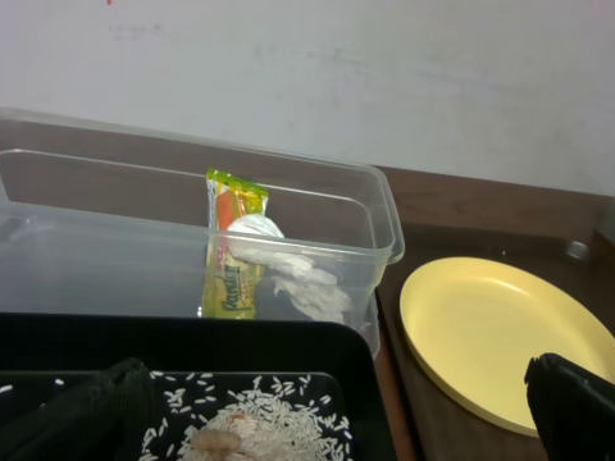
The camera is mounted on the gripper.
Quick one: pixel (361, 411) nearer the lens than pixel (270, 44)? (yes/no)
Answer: Yes.
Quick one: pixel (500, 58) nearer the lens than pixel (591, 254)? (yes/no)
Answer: No.
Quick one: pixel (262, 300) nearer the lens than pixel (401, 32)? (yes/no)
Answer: Yes.
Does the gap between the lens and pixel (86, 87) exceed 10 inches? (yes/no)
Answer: Yes.
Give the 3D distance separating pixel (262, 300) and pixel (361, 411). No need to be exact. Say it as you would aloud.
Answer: Four inches.
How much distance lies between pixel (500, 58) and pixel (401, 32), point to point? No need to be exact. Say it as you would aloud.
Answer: Six inches.
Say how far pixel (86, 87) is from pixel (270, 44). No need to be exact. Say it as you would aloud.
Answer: Nine inches.
